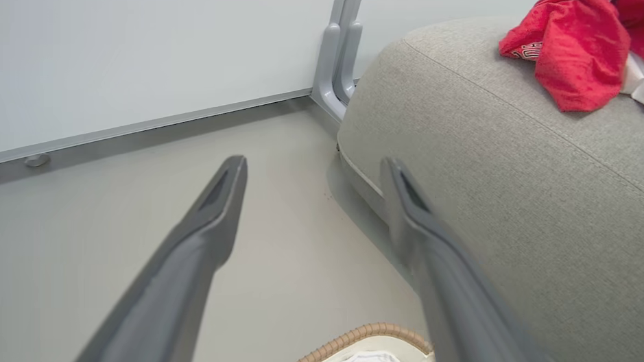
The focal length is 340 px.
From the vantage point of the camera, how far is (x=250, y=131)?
2.435 ft

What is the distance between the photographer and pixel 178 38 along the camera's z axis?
1.677 ft

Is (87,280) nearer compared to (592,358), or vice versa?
(592,358)

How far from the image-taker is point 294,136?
763 millimetres

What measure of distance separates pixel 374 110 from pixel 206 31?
31.2 cm

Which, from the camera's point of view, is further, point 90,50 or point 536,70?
point 90,50

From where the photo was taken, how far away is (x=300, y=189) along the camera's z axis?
2.162ft

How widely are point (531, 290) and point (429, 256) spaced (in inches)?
15.61

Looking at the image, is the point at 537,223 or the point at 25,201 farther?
the point at 25,201

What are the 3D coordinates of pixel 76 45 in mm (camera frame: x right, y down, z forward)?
(-344, -189, 428)

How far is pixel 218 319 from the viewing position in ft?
1.526

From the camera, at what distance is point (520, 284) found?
0.404m

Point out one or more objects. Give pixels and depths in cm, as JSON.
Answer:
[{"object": "metal post", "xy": [345, 16], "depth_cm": 70.2}, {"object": "cushion", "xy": [550, 200], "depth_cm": 35.7}]

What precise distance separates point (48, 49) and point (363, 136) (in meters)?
0.465

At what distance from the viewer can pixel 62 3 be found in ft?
1.262

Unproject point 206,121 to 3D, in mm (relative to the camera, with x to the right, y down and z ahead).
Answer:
(-258, -135, 732)

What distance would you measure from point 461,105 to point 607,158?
0.151m

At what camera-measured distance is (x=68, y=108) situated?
0.481 metres
